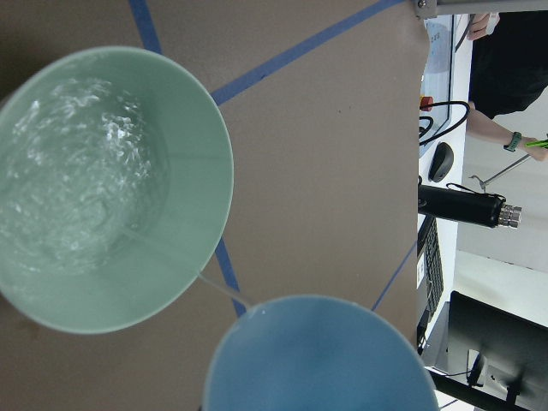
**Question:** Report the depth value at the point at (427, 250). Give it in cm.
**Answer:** 108.2 centimetres

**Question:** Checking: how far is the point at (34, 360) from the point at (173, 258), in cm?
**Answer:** 8.2 centimetres

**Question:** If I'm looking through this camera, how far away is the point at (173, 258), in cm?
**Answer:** 21.6 centimetres

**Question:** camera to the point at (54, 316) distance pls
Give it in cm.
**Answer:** 15.9 centimetres

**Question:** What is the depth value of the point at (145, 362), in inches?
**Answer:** 9.9 inches

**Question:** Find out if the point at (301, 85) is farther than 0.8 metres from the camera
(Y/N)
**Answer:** N

